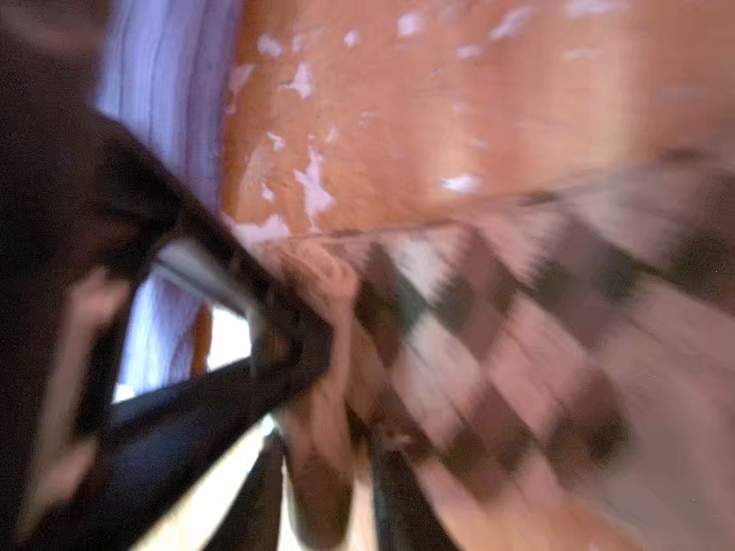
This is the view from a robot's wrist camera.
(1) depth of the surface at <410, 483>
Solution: 7 centimeters.
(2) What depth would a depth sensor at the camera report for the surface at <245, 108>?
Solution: 10 centimeters.
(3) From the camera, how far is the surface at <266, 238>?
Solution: 11 centimeters.
